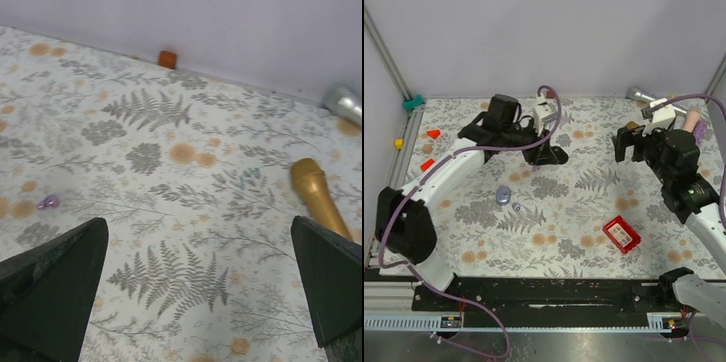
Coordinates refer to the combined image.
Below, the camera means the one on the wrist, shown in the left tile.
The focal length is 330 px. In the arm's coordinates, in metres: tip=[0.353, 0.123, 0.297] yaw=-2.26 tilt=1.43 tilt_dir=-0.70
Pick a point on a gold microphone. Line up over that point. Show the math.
Gold microphone: at (319, 197)
Going straight down, the gripper lands at: (196, 325)
Offset right in the picture ≈ 0.171 m
Offset up in the picture ≈ 0.159 m
Picture right, in the arm's axes = (cos(yaw), sin(yaw)) = (cos(-2.26), sin(-2.26)) = (-0.636, -0.772)
Picture up, in the arm's axes = (-sin(yaw), cos(yaw)) = (0.772, -0.636)
Move = offset right · picture right + offset up · picture up = 0.171 · (-0.636, -0.772) + 0.159 · (0.772, -0.636) = (0.014, -0.233) m
New position = tip + move = (0.353, 0.123) + (0.014, -0.233) = (0.367, -0.110) m
Length of the move = √(0.014² + (-0.233)²) = 0.233 m
Lined up to begin with (within 0.02 m)? 0.233 ≥ 0.02, so no
